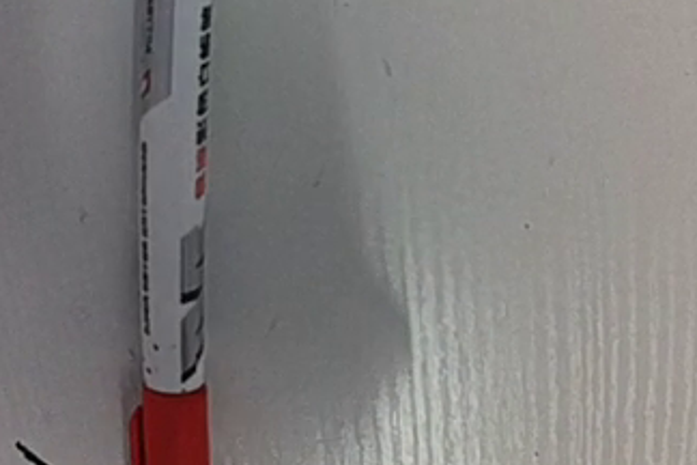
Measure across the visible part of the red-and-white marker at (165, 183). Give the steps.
Real size ≈ 1.1 cm
Edge pixels: (138, 183), (207, 184)
Size in the image = √((207 − 138)² + (184 − 183)²) = 69 px
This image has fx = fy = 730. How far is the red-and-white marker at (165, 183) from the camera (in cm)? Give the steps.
Distance = focal length × real size / size in the image = 730 × 1.1 / 69 = 11.6 cm
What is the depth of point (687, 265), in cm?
13.9
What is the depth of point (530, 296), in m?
0.133
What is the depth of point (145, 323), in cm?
12.0
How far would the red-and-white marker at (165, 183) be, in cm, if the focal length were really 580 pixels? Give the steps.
Distance = focal length × real size / size in the image = 580 × 1.1 / 69 = 9.2 cm
